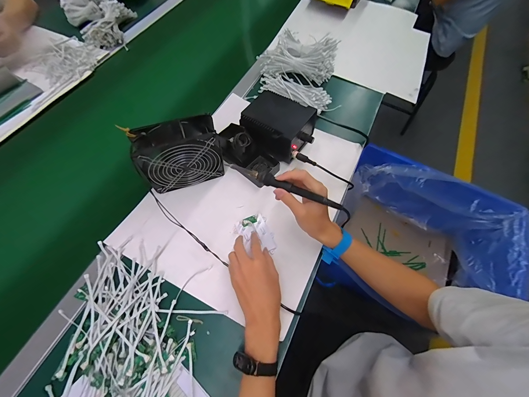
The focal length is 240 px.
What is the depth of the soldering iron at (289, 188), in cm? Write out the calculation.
Opposite edges: (227, 163), (346, 209)
Actual size parallel to the image plane ≈ 21.3 cm
Size in pixels = √((346 − 227)² + (209 − 163)²) = 128 px
Depth = focal length × actual size / size in pixels = 240 × 21.3 / 128 = 39.9 cm
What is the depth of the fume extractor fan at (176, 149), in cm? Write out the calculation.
Opposite edges: (132, 160), (221, 148)
Actual size parallel to the image plane ≈ 18.2 cm
Size in pixels = √((221 − 132)² + (160 − 148)²) = 90 px
Depth = focal length × actual size / size in pixels = 240 × 18.2 / 90 = 48.5 cm
